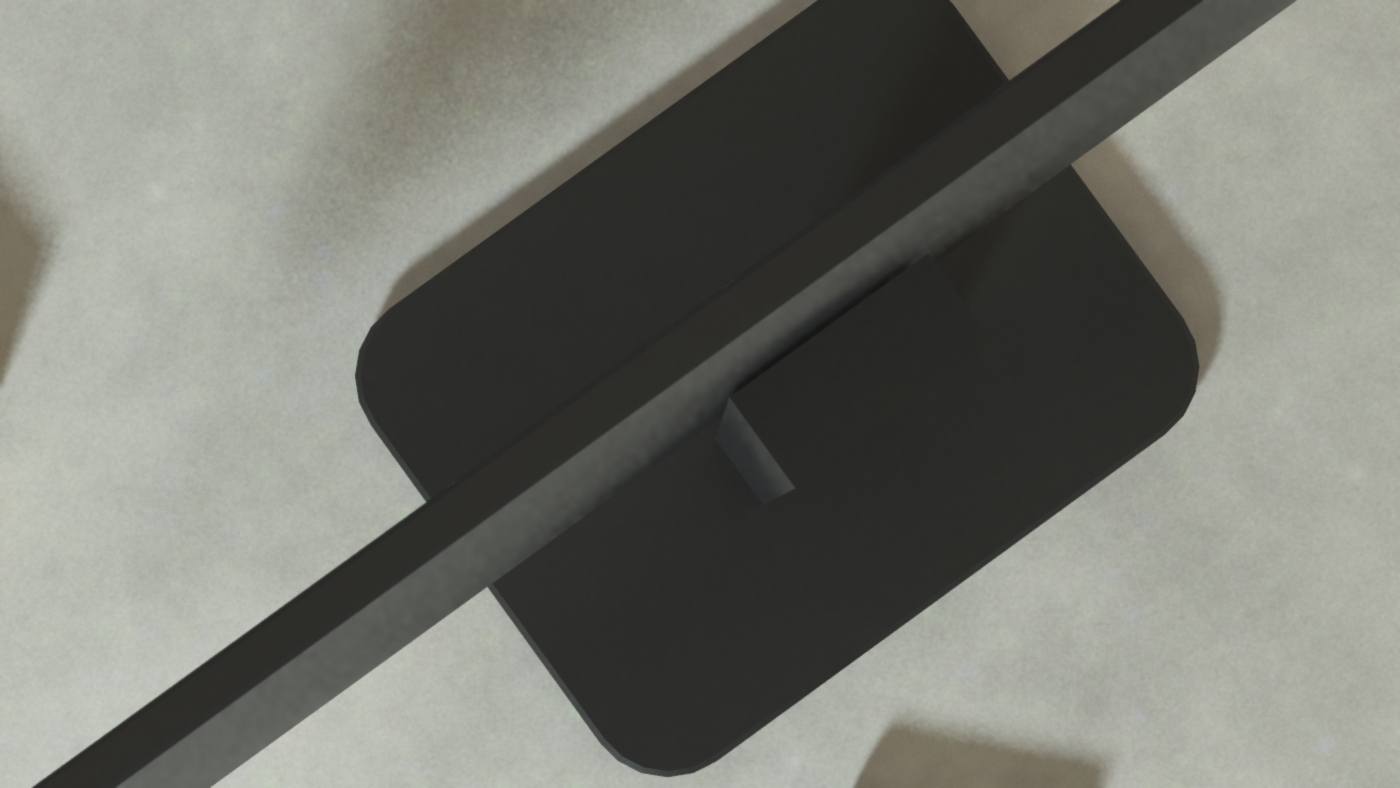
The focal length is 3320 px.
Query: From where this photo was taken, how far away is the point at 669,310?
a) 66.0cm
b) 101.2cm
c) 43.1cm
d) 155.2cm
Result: b
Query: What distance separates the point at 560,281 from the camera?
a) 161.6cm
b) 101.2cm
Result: b
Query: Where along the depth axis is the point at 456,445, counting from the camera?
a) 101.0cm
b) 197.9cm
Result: a
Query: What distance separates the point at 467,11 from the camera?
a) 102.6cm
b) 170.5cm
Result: a
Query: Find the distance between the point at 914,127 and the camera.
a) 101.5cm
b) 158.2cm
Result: a
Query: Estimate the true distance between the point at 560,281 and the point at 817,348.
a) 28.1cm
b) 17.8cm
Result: a
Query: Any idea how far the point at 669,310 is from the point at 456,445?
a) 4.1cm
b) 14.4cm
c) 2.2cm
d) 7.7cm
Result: d
